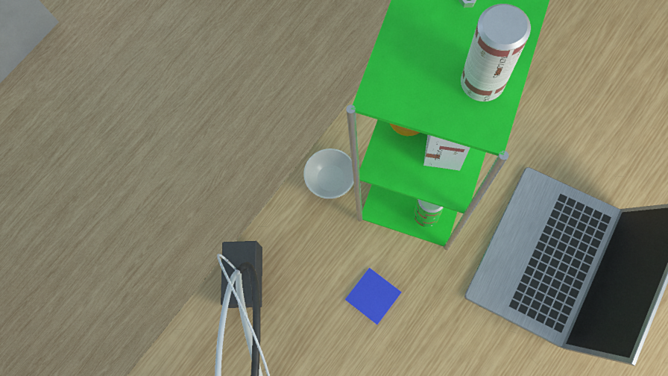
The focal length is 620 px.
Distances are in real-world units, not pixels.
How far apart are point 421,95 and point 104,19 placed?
1774 millimetres

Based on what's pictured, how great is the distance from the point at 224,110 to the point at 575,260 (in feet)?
4.100

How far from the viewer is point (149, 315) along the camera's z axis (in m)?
1.887

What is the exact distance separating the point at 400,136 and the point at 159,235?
3.783 feet

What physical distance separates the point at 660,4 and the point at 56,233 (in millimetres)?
1823

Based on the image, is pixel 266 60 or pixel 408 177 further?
pixel 266 60

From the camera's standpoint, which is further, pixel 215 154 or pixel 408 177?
pixel 215 154

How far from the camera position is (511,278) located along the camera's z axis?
1249 millimetres

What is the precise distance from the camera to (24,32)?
209.0 centimetres

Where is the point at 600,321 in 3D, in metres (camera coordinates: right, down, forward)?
(0.495, 0.247, 1.145)

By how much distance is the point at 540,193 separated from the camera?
1.294m

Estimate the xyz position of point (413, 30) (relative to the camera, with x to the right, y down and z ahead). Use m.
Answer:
(0.100, -0.199, 0.777)

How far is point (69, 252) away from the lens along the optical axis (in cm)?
195.8

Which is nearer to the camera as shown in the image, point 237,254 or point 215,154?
point 237,254

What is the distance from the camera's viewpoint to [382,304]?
1.256 metres

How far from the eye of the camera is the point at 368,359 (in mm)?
1233

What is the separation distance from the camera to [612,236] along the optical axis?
1.250 meters
